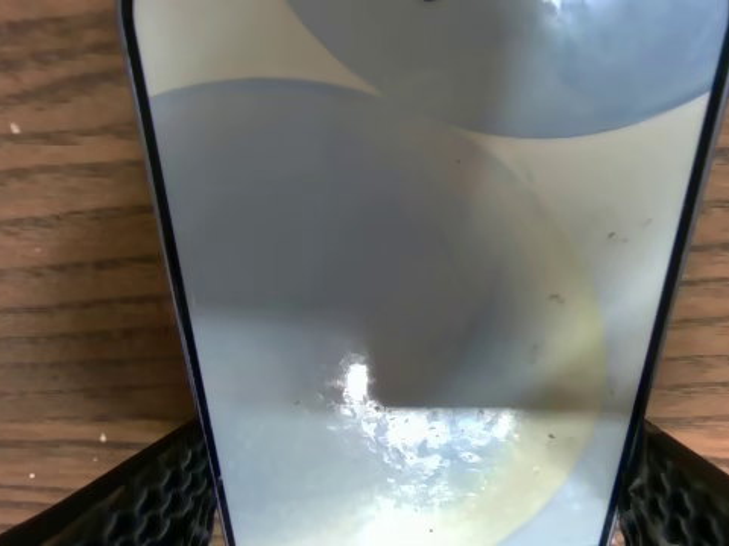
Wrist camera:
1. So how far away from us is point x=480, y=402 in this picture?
approx. 0.079 m
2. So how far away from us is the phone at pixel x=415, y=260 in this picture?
approx. 0.071 m
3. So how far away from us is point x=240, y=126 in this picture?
approx. 0.067 m
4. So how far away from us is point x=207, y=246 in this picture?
approx. 0.073 m
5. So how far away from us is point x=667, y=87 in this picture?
approx. 0.059 m
